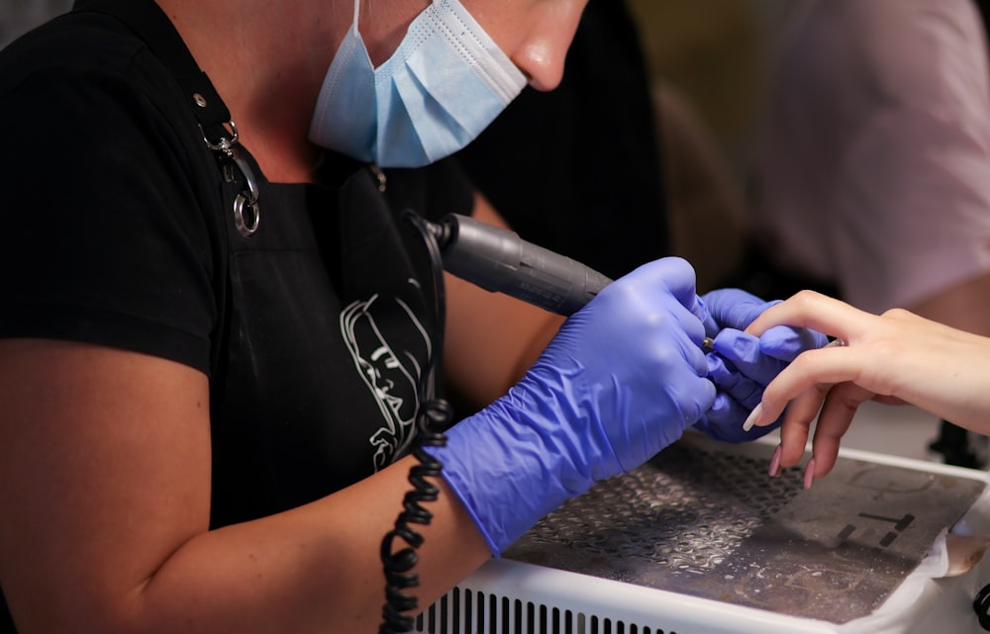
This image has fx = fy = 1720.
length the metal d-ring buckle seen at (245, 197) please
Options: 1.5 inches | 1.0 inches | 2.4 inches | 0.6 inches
2.4 inches
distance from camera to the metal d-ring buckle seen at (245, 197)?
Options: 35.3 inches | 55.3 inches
35.3 inches
